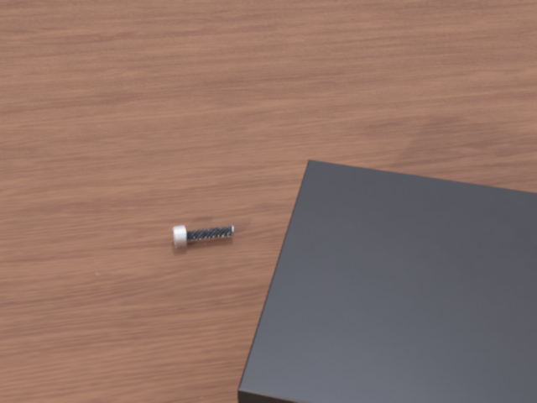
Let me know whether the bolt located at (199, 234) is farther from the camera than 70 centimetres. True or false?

False.

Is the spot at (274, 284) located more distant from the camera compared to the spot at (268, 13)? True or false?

False.

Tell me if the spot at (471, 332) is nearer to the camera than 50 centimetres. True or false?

True.

